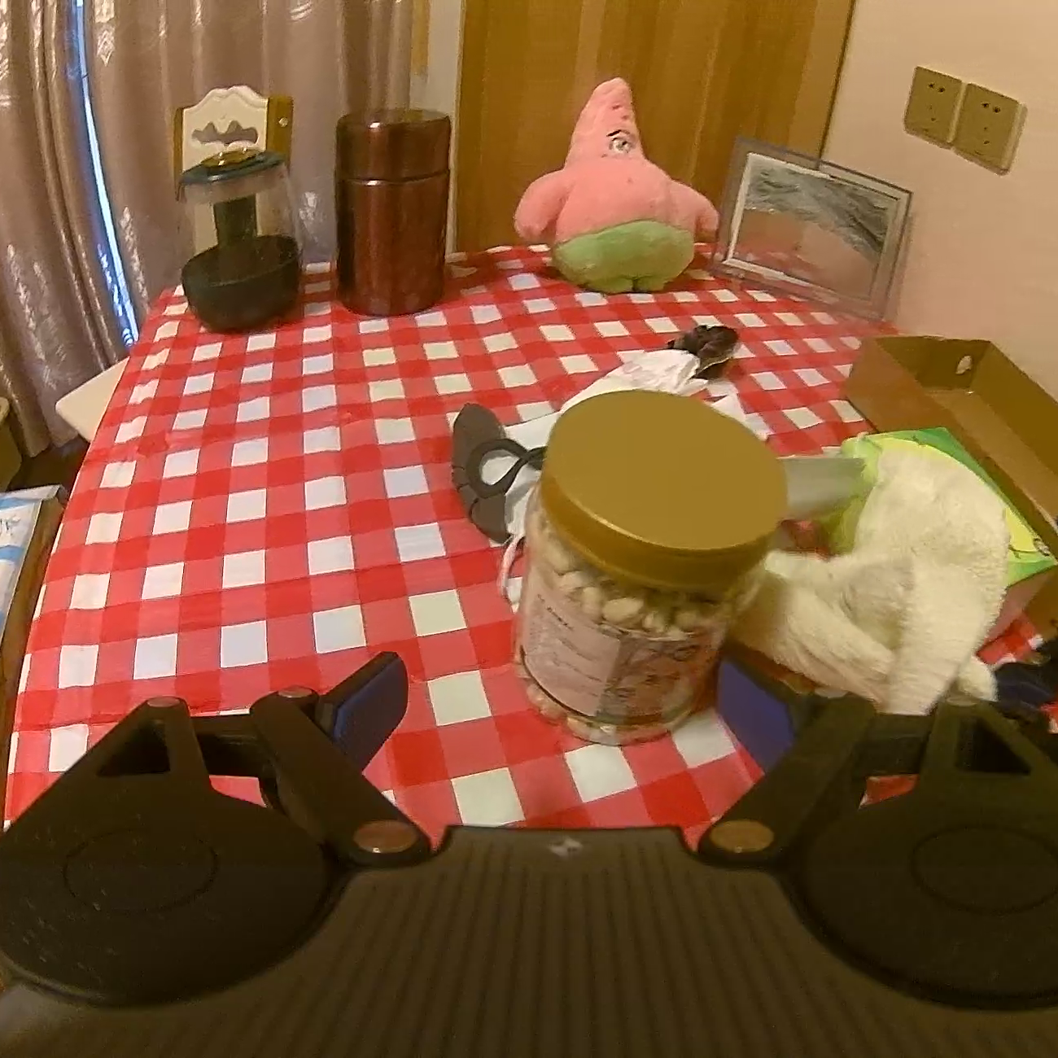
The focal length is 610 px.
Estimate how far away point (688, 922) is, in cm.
4.8
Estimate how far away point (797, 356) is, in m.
0.56
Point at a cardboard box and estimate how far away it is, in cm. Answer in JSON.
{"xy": [1012, 439], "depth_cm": 50.7}
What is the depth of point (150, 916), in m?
0.04
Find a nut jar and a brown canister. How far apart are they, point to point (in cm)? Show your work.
Nut jar: at (654, 512), depth ≈ 20.2 cm
Brown canister: at (392, 155), depth ≈ 45.1 cm
Offset across the image ≈ 36.4 cm
Depth offset = 45.1 − 20.2 = 24.9 cm
Distance = √(offset across the image² + depth offset²) = √(36.4² + 24.9²) = 44.1 cm
